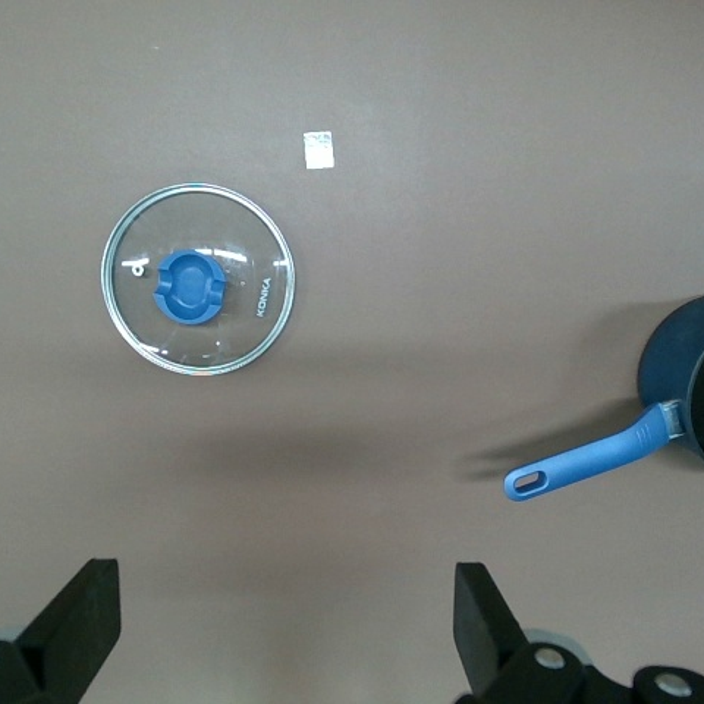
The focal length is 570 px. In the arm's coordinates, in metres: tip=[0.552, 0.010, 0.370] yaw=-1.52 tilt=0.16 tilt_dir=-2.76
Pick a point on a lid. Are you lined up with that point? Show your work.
Lid: at (198, 272)
Going straight down, the gripper lands at: (293, 331)
Gap right in the image: about -0.076 m
Gap up in the image: about 0.061 m
Image right, in the arm's axes = (cos(yaw), sin(yaw)) = (cos(-1.52), sin(-1.52)) = (0.051, -0.999)
Image up, in the arm's axes = (-sin(yaw), cos(yaw)) = (0.999, 0.051)
Move = gap right * image right + gap up * image up = -0.076 * (0.051, -0.999) + 0.061 * (0.999, 0.051) = (0.057, 0.079) m
New position = tip + move = (0.552, 0.010) + (0.057, 0.079) = (0.609, 0.089) m
Length of the move = sqrt(0.057^2 + 0.079^2) = 0.097 m
Lined up (within 0.02 m)? 0.097 >= 0.02, so no
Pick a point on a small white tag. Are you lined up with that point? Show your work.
Small white tag: at (319, 145)
Going straight down, the gripper lands at: (293, 331)
Gap right in the image: about 0.027 m
Gap up in the image: about 0.165 m
Image right, in the arm's axes = (cos(yaw), sin(yaw)) = (cos(-1.52), sin(-1.52)) = (0.051, -0.999)
Image up, in the arm's axes = (-sin(yaw), cos(yaw)) = (0.999, 0.051)
Move = gap right * image right + gap up * image up = 0.027 * (0.051, -0.999) + 0.165 * (0.999, 0.051) = (0.166, -0.019) m
New position = tip + move = (0.552, 0.010) + (0.166, -0.019) = (0.718, -0.009) m
Length of the move = sqrt(0.166^2 + (-0.019)^2) = 0.167 m
Lined up (within 0.02 m)? 0.167 >= 0.02, so no
